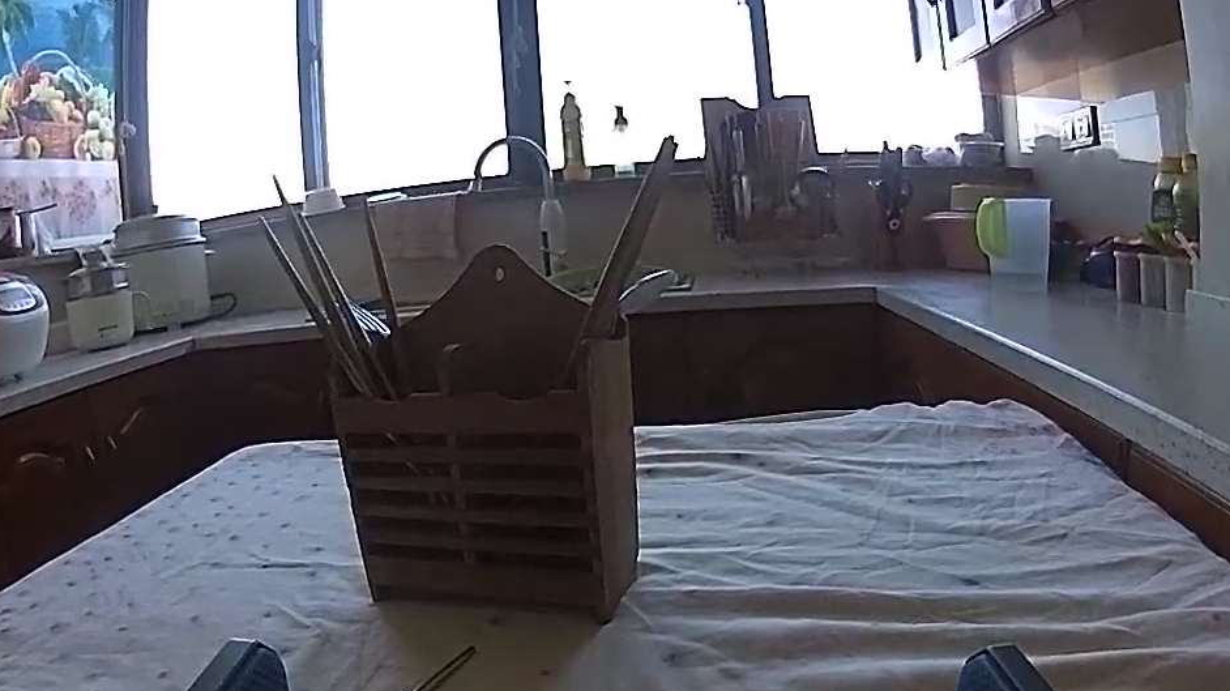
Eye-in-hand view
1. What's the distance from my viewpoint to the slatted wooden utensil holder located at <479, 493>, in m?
about 0.395m
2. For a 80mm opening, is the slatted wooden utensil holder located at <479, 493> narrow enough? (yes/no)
no
